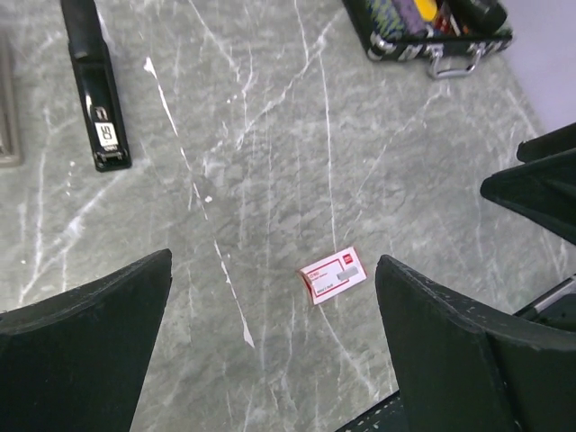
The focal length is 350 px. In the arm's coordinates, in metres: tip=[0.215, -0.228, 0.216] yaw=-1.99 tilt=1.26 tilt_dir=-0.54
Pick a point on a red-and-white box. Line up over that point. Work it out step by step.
Red-and-white box: pixel (338, 272)
Going straight down, the gripper lands at: (201, 308)
Offset right in the picture ≈ 0.137 m
Offset up in the picture ≈ 0.042 m
Picture right, in the arm's axes = (cos(yaw), sin(yaw)) = (cos(-1.99), sin(-1.99)) = (-0.407, -0.913)
Picture up, in the arm's axes = (-sin(yaw), cos(yaw)) = (0.913, -0.407)
Move = offset right · picture right + offset up · picture up = 0.137 · (-0.407, -0.913) + 0.042 · (0.913, -0.407) = (-0.017, -0.142) m
Goal = tip + move = (0.215, -0.228) + (-0.017, -0.142) = (0.198, -0.370) m
Length of the move = √((-0.017)² + (-0.142)²) = 0.143 m
Lined up before the move (within 0.02 m)? 0.143 ≥ 0.02, so no
